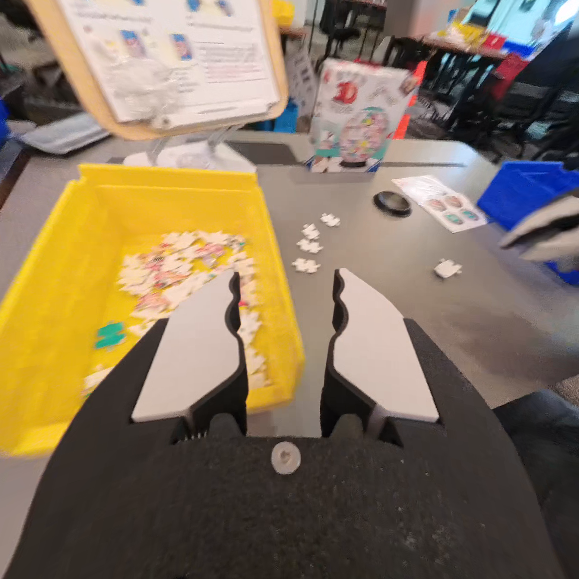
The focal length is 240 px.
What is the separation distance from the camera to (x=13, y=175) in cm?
41.9

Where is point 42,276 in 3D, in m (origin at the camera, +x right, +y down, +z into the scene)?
(-0.213, -0.012, 0.209)

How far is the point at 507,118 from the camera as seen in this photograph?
93.93 inches

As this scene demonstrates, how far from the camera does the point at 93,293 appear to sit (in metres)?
0.274

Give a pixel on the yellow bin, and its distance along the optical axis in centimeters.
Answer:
[169,175], 31.7 centimeters

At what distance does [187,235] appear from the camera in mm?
379

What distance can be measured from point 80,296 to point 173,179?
0.179 m

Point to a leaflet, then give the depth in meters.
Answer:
[438,202], 0.591 meters

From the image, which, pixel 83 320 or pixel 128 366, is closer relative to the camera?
pixel 128 366

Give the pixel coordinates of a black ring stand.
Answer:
(391,203)

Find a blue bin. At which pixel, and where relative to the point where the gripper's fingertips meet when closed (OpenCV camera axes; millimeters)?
(529, 191), offset (495, -192, 356)

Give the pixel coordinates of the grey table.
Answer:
(407,313)

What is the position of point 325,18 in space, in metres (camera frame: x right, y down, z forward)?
(0.525, -3.954, 3.541)

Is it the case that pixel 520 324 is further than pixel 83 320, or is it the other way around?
pixel 520 324

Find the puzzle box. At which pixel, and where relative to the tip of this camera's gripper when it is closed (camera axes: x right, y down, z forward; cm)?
(360, 119), offset (15.1, -34.9, 36.9)

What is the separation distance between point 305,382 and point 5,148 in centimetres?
69.5

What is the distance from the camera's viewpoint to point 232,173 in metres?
0.334

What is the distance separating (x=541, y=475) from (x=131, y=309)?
545 mm

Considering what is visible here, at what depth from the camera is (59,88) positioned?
82.44 inches

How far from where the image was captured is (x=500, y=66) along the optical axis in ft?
7.349

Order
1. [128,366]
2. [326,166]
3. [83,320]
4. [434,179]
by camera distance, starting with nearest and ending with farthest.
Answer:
[128,366], [83,320], [326,166], [434,179]

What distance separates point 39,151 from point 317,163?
550 mm

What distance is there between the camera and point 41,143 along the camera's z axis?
44.5cm
